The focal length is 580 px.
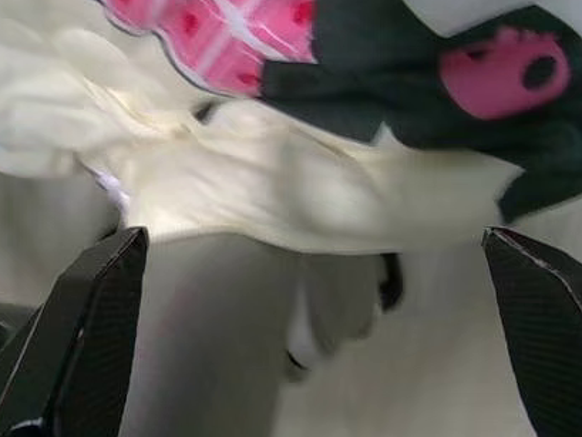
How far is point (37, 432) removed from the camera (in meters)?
0.067

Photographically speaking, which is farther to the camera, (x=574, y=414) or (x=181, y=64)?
(x=181, y=64)

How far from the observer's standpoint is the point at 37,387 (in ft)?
0.230

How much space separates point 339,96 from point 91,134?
131 millimetres

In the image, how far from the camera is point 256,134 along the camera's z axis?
0.214m

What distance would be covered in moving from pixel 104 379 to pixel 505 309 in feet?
0.231

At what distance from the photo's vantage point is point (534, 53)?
14.1cm

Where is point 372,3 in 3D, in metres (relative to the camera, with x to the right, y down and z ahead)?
(0.020, -0.052, 0.136)

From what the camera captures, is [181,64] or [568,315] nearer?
[568,315]

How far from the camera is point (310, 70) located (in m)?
0.160

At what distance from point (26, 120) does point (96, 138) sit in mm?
32

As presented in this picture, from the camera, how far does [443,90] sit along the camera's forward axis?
156mm

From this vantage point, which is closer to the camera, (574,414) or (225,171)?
(574,414)

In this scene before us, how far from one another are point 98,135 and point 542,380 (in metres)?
0.210

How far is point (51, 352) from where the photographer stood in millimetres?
74

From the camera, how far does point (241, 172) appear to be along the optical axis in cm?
22.1

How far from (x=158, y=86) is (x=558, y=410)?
0.169 metres

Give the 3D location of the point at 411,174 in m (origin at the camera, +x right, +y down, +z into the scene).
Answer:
(0.041, -0.015, 0.196)

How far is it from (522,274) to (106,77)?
0.590ft

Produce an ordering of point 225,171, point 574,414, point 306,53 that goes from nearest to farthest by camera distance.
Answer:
point 574,414 → point 306,53 → point 225,171

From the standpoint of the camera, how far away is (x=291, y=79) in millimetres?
168

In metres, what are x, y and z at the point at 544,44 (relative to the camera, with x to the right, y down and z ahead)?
(0.062, -0.043, 0.139)

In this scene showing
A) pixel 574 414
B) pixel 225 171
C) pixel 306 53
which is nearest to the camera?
pixel 574 414
